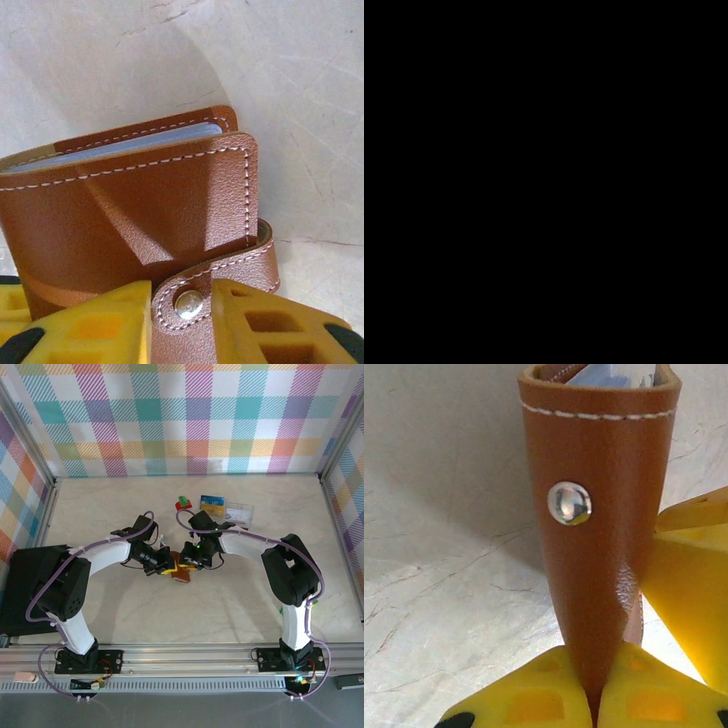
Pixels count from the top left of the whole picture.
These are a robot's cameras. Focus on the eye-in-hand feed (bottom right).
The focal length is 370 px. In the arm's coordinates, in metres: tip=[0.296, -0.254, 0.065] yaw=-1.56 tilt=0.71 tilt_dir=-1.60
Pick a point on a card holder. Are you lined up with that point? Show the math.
Card holder: at (596, 566)
Going straight down, the gripper lands at: (500, 586)
Offset right in the picture: about -0.009 m (as if seen from straight overhead; perspective puts the point's pixel right of the landing spot)
Offset up in the picture: about 0.040 m
Picture right, in the arm's axes = (cos(yaw), sin(yaw)) = (cos(-1.56), sin(-1.56)) = (0.011, -1.000)
Picture up, in the arm's axes = (-sin(yaw), cos(yaw)) = (1.000, 0.011)
Move = offset right * picture right + offset up * picture up = -0.009 * (0.011, -1.000) + 0.040 * (1.000, 0.011) = (0.040, 0.009) m
Target = tip + move = (0.296, -0.254) + (0.040, 0.009) = (0.336, -0.245) m
Distance to move = sqrt(0.040^2 + 0.009^2) = 0.041 m
Lined up (within 0.02 m)? 0.041 >= 0.02, so no
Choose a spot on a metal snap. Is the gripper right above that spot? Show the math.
Metal snap: at (568, 504)
Going straight down, the gripper lands at: (500, 586)
Offset right in the picture: about -0.011 m (as if seen from straight overhead; perspective puts the point's pixel right of the landing spot)
Offset up in the picture: about 0.051 m
Picture right, in the arm's axes = (cos(yaw), sin(yaw)) = (cos(-1.56), sin(-1.56)) = (0.011, -1.000)
Picture up, in the arm's axes = (-sin(yaw), cos(yaw)) = (1.000, 0.011)
Move = offset right * picture right + offset up * picture up = -0.011 * (0.011, -1.000) + 0.051 * (1.000, 0.011) = (0.051, 0.012) m
Target = tip + move = (0.296, -0.254) + (0.051, 0.012) = (0.347, -0.242) m
Distance to move = sqrt(0.051^2 + 0.012^2) = 0.052 m
Lined up (within 0.02 m)? 0.052 >= 0.02, so no
